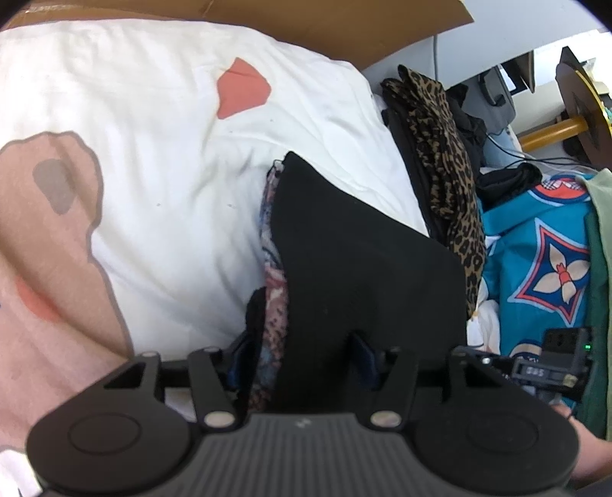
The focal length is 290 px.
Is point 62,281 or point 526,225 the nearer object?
point 62,281

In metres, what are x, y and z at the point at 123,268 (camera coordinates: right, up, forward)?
(-0.083, -0.004, 0.114)

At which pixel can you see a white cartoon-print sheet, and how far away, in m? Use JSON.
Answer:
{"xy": [172, 153], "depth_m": 0.146}

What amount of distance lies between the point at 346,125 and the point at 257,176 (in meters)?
0.151

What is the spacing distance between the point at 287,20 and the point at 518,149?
2.890 ft

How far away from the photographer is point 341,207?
0.606 ft

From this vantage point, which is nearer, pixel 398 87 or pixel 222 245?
pixel 222 245

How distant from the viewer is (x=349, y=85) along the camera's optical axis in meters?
0.284

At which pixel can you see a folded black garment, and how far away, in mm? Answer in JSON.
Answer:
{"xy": [363, 267], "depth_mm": 161}

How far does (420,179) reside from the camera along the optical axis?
0.338 m

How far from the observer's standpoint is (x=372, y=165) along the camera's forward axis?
29.6cm

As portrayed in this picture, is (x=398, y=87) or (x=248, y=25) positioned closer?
(x=248, y=25)

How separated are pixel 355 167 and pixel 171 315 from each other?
22.6 centimetres

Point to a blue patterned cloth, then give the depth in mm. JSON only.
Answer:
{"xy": [535, 267], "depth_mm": 386}

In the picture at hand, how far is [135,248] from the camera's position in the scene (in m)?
0.121

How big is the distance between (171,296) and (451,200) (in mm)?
320

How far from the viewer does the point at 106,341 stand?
0.322 feet

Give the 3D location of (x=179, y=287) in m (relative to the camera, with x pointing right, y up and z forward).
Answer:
(-0.061, -0.014, 0.132)

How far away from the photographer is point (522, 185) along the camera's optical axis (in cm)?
40.7

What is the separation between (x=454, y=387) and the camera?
0.199 feet
